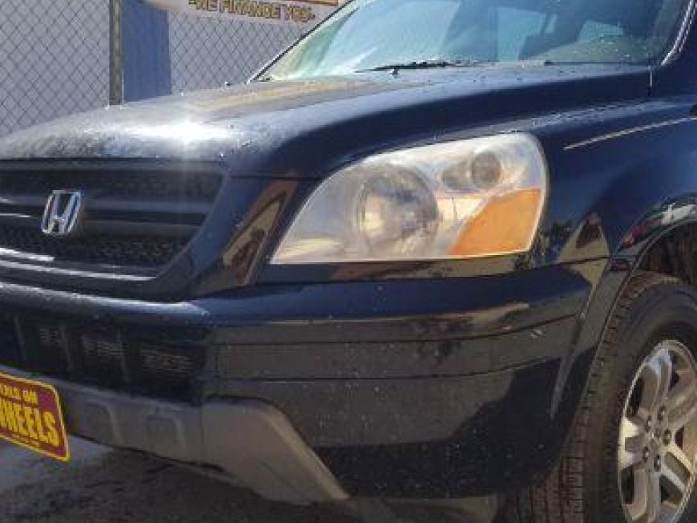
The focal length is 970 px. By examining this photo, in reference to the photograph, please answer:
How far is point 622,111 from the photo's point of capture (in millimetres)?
2445

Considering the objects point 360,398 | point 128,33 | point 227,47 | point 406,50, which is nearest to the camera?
point 360,398

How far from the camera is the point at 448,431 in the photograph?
6.46ft

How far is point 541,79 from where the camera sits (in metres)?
2.51

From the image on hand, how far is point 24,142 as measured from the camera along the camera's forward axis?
2.73 meters

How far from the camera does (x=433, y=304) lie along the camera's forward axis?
193 centimetres

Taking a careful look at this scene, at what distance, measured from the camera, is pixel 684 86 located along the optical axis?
2.72m

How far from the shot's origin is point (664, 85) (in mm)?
2667

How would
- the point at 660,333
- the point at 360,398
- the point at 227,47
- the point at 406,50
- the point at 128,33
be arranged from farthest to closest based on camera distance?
1. the point at 227,47
2. the point at 128,33
3. the point at 406,50
4. the point at 660,333
5. the point at 360,398

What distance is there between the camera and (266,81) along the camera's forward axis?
3.44 metres

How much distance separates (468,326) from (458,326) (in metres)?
0.02

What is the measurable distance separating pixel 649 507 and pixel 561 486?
46 cm

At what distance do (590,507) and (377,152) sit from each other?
38.0 inches

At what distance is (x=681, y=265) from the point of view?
272cm

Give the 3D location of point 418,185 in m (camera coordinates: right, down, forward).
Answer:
(0.15, -0.16, 2.06)

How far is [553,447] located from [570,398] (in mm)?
116

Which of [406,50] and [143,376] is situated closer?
[143,376]

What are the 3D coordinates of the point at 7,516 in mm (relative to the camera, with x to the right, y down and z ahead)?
(-1113, 835, 3285)

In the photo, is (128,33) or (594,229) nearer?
(594,229)

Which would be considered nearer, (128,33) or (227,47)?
(128,33)

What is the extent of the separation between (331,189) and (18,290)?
888mm

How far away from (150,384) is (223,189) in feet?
1.49

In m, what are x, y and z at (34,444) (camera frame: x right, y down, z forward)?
(-0.77, 0.45, 2.45)
